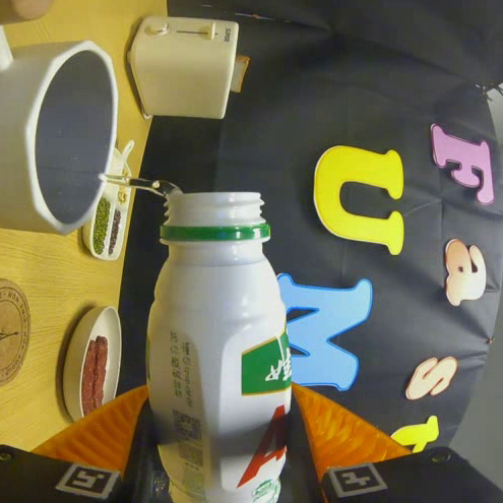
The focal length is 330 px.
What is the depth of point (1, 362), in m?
0.201
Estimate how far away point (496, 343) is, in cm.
81.2
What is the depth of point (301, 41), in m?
0.687
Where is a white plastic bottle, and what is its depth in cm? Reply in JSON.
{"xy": [215, 331], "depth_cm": 9.4}
